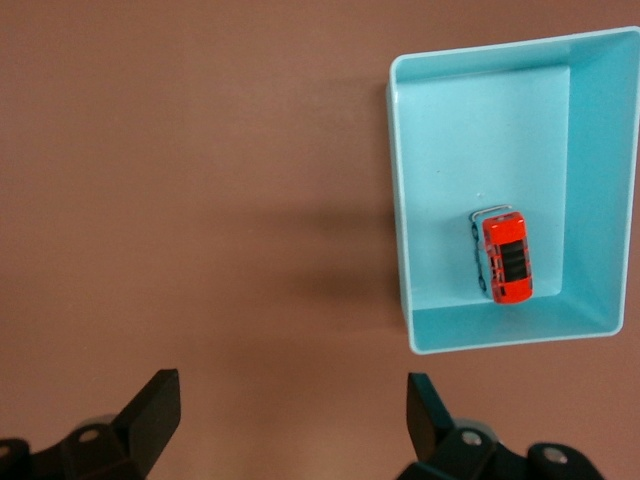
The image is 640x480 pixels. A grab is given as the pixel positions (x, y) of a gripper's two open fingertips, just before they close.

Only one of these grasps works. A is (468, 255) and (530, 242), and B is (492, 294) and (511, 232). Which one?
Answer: A

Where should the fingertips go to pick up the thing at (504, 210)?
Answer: [[467, 262], [534, 256]]

